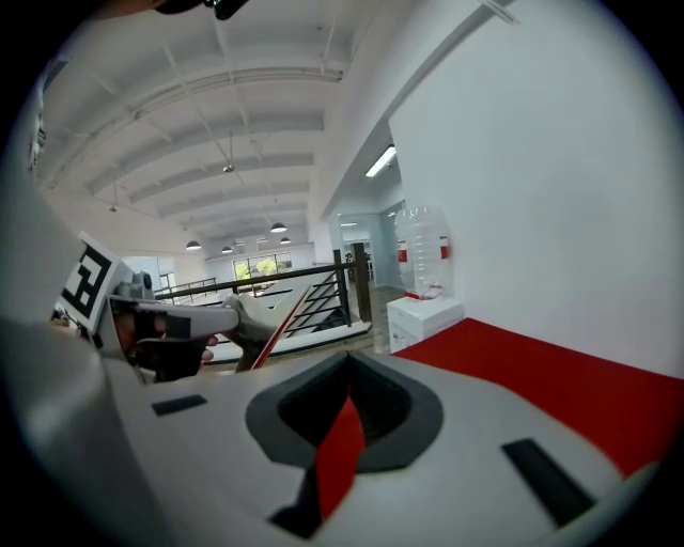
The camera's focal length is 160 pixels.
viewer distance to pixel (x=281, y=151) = 124.1 in.
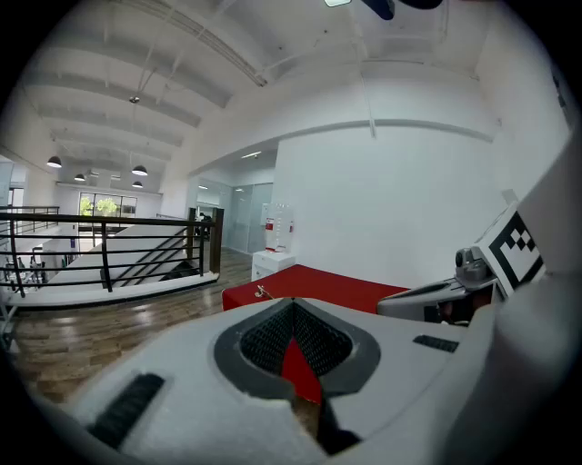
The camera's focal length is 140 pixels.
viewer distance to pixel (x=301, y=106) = 51.2 in.
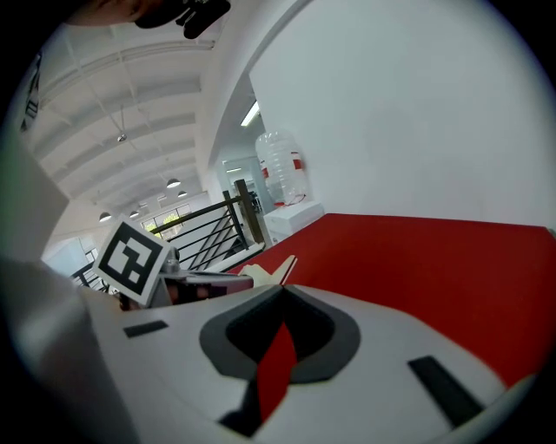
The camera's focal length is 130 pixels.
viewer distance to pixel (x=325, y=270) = 14.1 in.
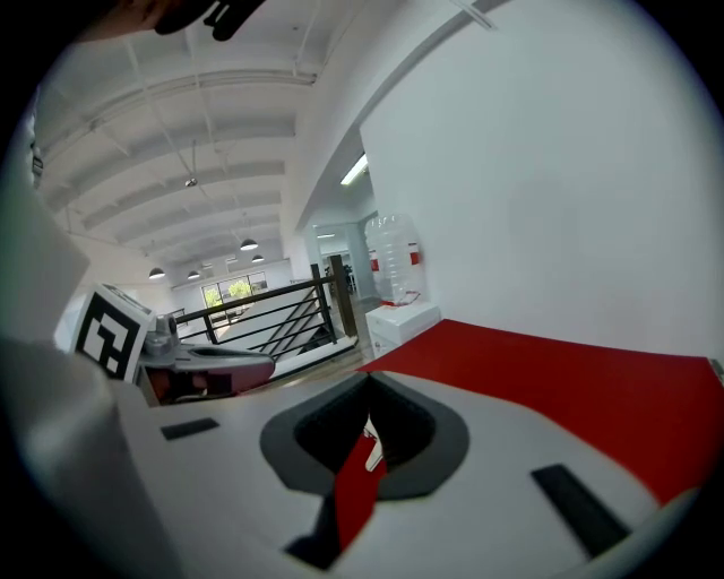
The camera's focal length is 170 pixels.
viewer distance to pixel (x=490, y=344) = 21.1 in.
